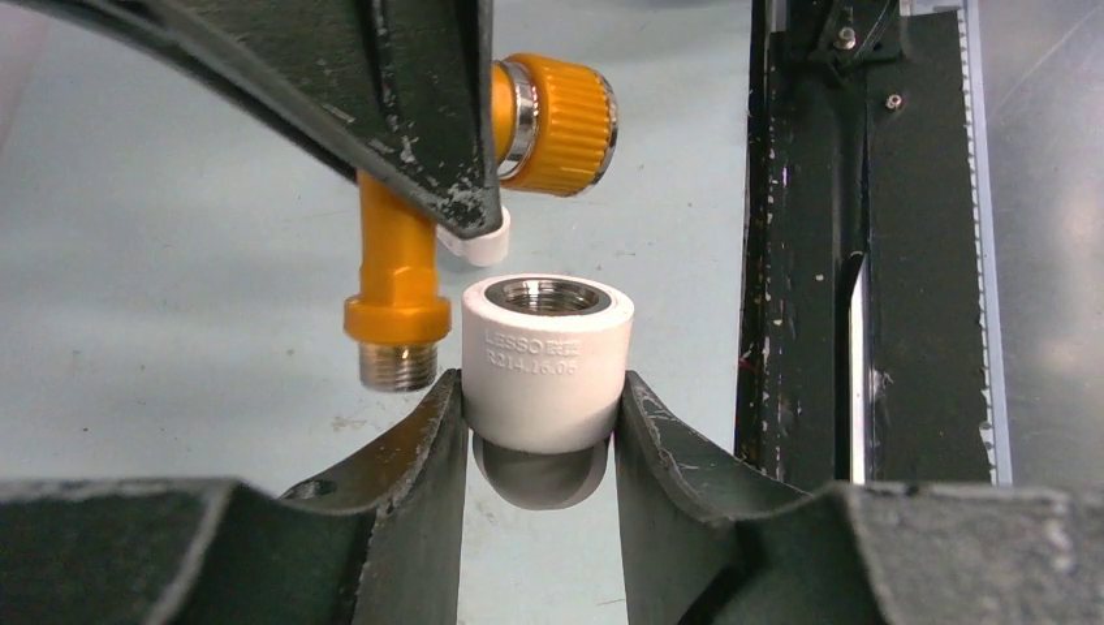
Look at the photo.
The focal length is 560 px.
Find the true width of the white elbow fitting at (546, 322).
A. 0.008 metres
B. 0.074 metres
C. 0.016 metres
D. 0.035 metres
D
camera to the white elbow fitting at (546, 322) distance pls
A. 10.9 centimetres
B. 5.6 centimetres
A
